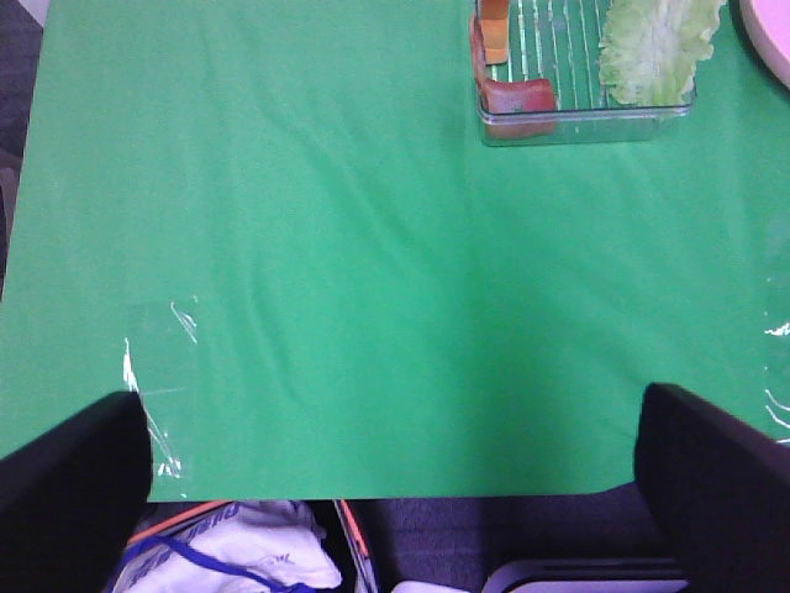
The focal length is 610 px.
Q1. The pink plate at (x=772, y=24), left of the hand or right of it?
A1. Right, I think.

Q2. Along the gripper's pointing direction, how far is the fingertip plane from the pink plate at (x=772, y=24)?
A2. Something like 13.4 inches.

